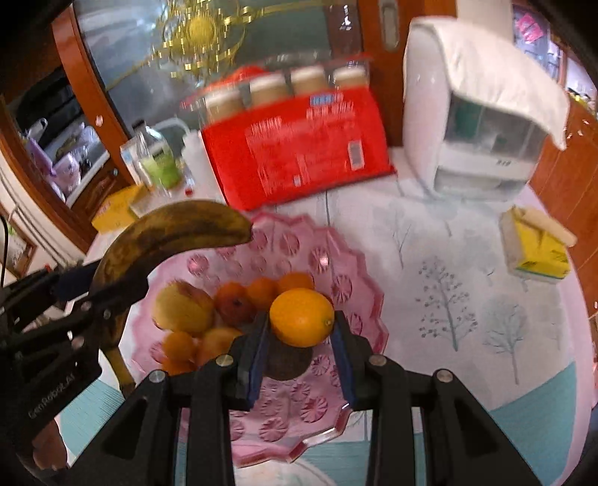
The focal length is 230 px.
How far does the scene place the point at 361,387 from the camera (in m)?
0.07

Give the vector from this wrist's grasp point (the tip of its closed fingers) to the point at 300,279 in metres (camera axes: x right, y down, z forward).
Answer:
(0.000, -0.013, 0.109)

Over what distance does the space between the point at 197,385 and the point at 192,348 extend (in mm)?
153

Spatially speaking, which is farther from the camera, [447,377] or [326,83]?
[326,83]

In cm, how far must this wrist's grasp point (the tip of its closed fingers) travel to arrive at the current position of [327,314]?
2.6

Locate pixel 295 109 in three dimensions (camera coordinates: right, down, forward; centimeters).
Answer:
(-0.6, -20.8, 27.3)

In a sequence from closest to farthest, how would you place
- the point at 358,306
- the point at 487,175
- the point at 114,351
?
the point at 114,351
the point at 358,306
the point at 487,175

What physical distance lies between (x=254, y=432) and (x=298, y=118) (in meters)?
0.38

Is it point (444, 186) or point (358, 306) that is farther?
point (444, 186)

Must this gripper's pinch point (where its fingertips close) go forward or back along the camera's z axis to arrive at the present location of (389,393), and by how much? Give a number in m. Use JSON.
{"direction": "back", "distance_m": 0.069}

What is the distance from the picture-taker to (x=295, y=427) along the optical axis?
6.12 inches

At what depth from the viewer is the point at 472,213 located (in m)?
0.31

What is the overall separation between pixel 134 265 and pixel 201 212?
56 millimetres

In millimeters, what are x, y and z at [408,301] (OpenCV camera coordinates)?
(132, 54, 253)

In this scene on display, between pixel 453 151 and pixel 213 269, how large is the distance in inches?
14.38

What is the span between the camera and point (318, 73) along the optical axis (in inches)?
10.32

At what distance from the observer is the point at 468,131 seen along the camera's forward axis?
0.21 m

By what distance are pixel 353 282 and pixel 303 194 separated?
0.618 feet

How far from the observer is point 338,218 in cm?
34.2

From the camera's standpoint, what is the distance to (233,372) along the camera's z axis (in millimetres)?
75

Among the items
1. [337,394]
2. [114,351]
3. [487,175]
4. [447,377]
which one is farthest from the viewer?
[487,175]

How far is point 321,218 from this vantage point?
0.35 m

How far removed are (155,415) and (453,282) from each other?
1.059 feet

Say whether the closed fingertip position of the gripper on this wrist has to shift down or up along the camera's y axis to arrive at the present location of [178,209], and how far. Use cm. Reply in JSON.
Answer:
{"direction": "up", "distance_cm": 6.5}

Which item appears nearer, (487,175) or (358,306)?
(358,306)

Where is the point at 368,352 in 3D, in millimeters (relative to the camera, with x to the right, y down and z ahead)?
(28, 40, 86)

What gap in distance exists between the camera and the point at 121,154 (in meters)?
0.42
